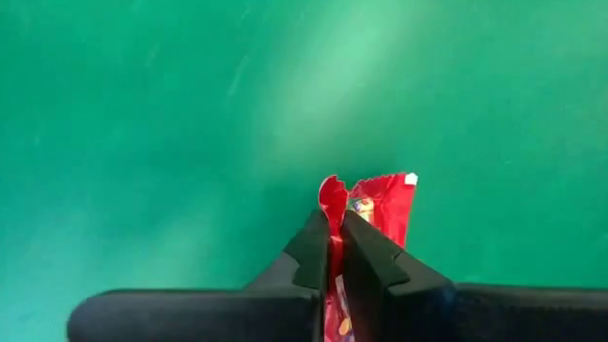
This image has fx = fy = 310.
Comparing pixel column 78, row 241 and pixel column 541, row 63, the smaller distance from the camera belongs to pixel column 78, row 241.
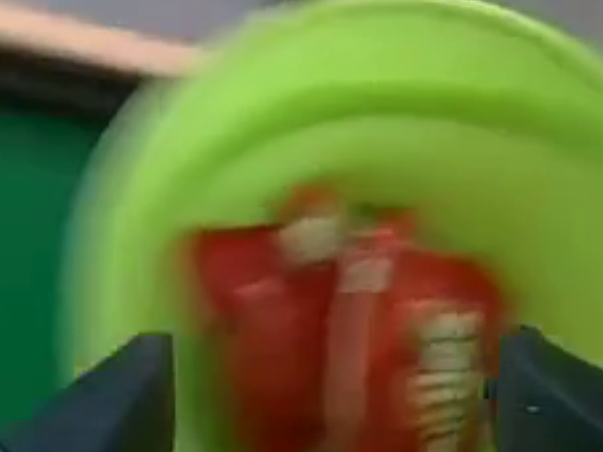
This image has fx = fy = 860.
Comparing pixel column 150, row 206 and pixel column 41, row 59, the smaller distance from the camera belongs to pixel column 150, row 206.
